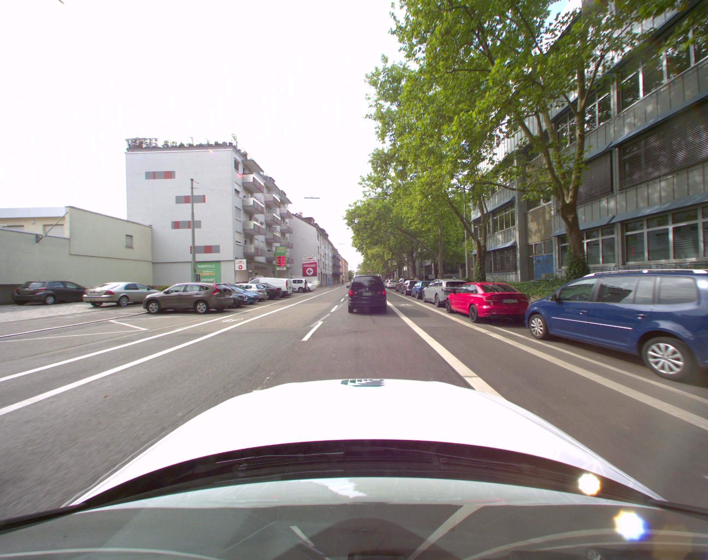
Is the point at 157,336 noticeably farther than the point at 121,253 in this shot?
No

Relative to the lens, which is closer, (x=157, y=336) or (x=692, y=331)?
(x=692, y=331)

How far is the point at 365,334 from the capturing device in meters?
7.23

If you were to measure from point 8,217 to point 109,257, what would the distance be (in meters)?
7.12

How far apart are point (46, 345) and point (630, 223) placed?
79.2ft

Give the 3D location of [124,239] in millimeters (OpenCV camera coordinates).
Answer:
(-23415, -3868, 26510)

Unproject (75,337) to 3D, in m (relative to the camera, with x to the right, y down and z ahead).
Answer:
(-8.82, 1.82, 8.23)

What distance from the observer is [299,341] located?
6.65 meters

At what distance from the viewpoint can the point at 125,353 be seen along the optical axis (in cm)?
603

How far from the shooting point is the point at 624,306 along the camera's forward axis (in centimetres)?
460

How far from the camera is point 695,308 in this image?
3.72 m

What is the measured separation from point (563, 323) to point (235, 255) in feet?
101

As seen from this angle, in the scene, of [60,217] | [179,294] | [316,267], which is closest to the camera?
[179,294]

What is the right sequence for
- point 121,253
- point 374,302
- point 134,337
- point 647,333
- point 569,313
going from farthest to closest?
point 121,253
point 374,302
point 134,337
point 569,313
point 647,333

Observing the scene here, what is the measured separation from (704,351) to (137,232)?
123ft

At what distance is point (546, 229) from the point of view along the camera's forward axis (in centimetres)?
1950

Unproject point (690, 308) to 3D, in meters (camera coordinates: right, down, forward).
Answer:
(4.70, 0.42, 3.76)

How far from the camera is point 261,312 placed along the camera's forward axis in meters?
13.4

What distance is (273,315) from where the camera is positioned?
39.1ft

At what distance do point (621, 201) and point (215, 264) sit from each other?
110 feet

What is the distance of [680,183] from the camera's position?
35.5 feet

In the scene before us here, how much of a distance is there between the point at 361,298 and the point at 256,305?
399 inches

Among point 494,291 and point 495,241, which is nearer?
point 494,291
